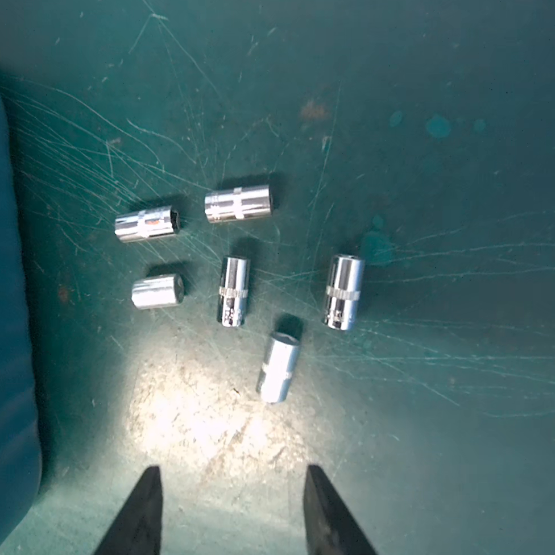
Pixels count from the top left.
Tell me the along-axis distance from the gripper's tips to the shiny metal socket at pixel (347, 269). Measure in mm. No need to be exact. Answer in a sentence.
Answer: Only counting the approach direction, the shiny metal socket at pixel (347, 269) is forward of the fingertip plane by 68 mm.
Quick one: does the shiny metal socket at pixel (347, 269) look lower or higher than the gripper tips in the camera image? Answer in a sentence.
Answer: In the camera image, the shiny metal socket at pixel (347, 269) appears higher than the gripper tips.
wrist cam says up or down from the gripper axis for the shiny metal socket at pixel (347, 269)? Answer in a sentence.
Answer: In the camera picture, the jaws need to travel toward the shiny metal socket at pixel (347, 269) by going up.
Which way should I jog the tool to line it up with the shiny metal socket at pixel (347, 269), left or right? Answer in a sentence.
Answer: The side of the gripper that the shiny metal socket at pixel (347, 269) is on is the right.
